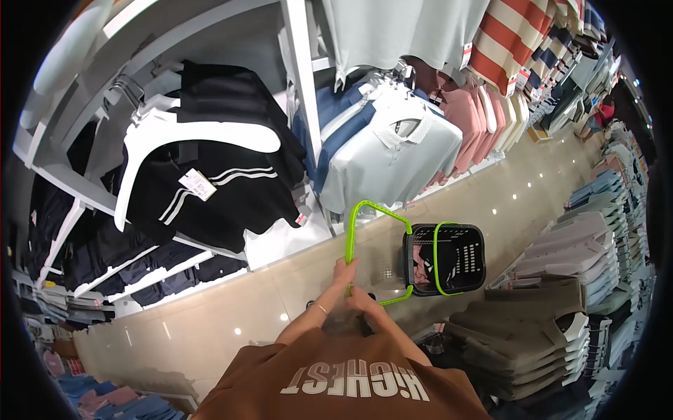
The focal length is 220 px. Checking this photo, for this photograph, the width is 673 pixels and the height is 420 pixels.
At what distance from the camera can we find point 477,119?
0.597m

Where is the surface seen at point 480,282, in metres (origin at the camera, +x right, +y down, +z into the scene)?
(0.831, 0.380, 0.962)

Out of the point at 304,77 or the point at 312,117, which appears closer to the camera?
the point at 304,77

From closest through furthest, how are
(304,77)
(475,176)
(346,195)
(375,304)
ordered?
(304,77)
(375,304)
(346,195)
(475,176)

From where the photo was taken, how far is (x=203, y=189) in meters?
0.458

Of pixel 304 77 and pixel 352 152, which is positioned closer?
pixel 304 77

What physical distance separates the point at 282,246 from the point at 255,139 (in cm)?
104.8

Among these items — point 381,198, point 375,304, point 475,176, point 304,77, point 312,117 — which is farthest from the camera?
point 475,176

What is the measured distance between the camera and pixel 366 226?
1.441m

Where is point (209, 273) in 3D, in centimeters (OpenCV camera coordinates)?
(-84.7, 39.9, 125.1)

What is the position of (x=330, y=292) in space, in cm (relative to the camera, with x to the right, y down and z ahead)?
(-0.7, 19.2, 50.9)

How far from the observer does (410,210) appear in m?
1.483

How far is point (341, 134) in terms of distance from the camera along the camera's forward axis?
1.819ft

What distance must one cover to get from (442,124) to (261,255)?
1255 mm

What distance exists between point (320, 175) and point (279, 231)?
0.809 metres

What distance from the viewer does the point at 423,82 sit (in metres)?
0.722

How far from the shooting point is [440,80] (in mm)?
646

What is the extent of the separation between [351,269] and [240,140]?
42.5cm

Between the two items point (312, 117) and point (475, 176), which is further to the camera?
point (475, 176)

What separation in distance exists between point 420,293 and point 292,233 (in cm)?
84.0

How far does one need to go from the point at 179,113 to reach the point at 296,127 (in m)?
0.418

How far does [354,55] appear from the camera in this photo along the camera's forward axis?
1.146ft

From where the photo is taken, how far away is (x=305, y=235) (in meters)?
1.349
